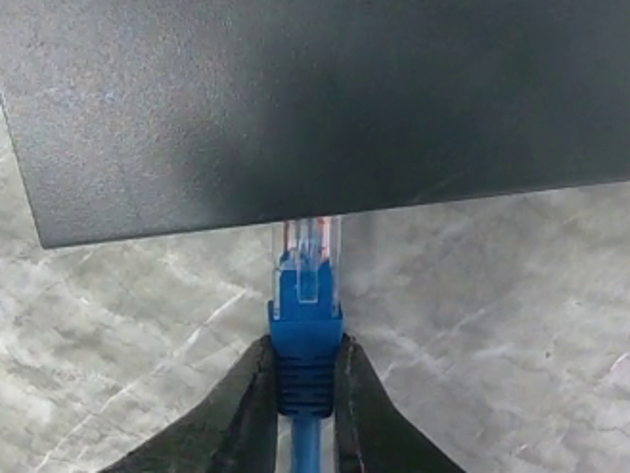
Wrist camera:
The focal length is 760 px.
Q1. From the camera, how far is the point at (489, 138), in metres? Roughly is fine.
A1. approx. 0.11 metres

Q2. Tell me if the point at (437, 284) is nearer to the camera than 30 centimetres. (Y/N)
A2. Y

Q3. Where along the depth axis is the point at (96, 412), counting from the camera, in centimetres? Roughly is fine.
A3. approx. 16 centimetres

